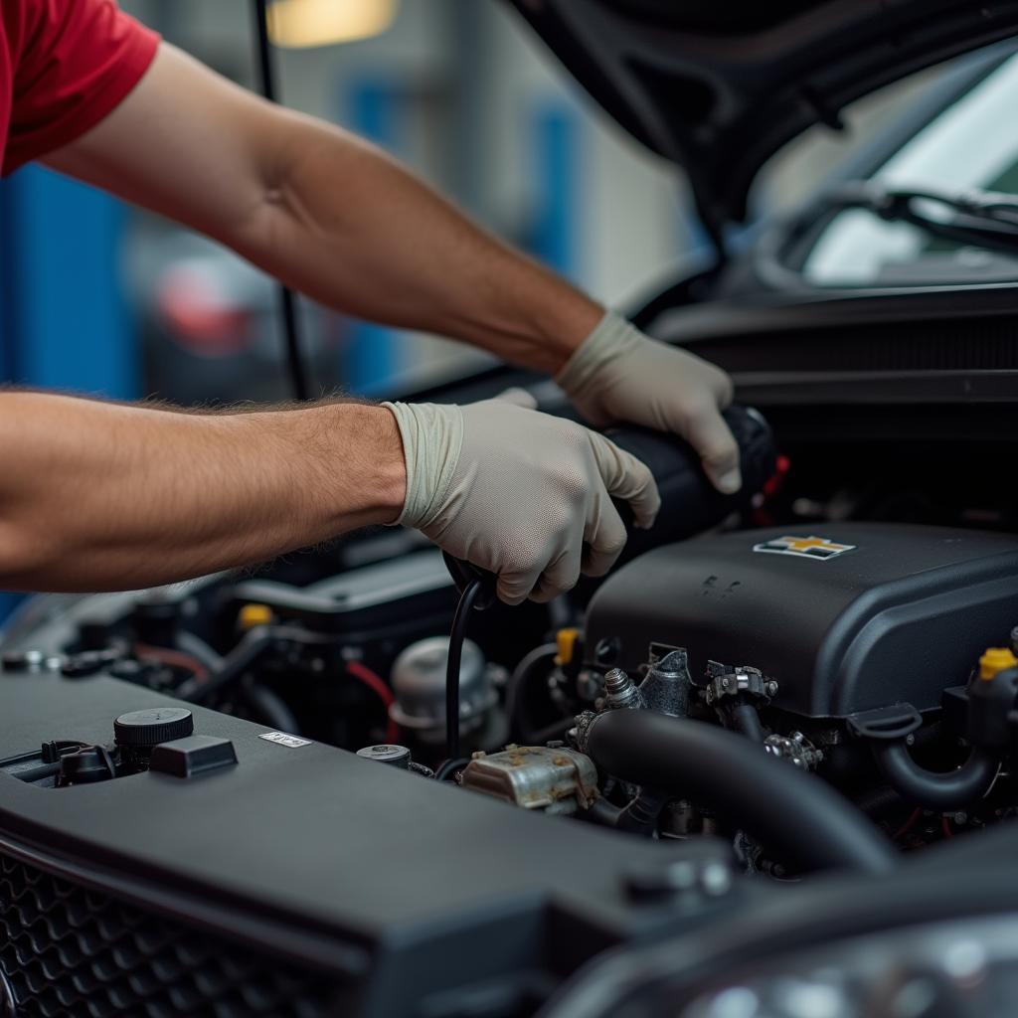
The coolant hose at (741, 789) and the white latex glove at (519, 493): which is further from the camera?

The white latex glove.

